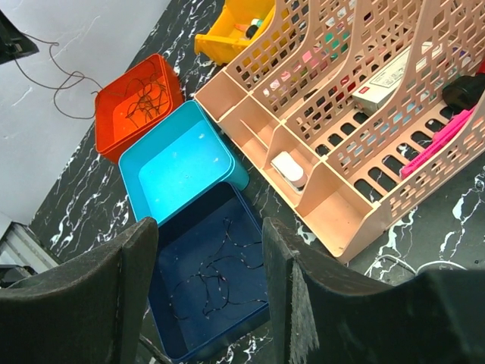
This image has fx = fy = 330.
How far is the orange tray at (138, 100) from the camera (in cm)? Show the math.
Physical size ~ 21.1 cm
Edges: (95, 139), (171, 69)
Apparent size = sqrt((171 - 95)**2 + (139 - 69)**2) = 103 px
Depth = focal length * physical size / apparent size = 330 * 21.1 / 103 = 67.6 cm
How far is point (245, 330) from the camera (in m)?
0.41
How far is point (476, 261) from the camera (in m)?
0.34
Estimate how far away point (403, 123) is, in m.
0.42
